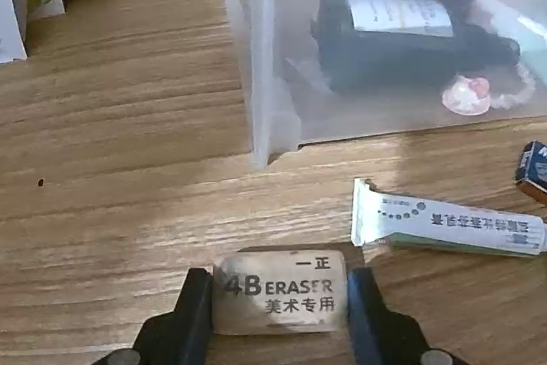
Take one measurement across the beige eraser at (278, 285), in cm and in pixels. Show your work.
Real span ~ 2.5 cm
Opposite edges: (278, 250), (280, 333)
Span in the image = sqrt((280 - 278)**2 + (333 - 250)**2) = 83 px
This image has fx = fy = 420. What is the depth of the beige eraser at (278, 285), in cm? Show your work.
Distance from the camera = focal length * real span / span in the image = 420 * 2.5 / 83 = 12.7 cm
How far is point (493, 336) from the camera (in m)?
0.12
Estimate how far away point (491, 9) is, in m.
0.12
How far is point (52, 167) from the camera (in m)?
0.16
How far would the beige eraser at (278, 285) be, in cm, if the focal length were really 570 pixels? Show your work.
Distance from the camera = focal length * real span / span in the image = 570 * 2.5 / 83 = 17.2 cm
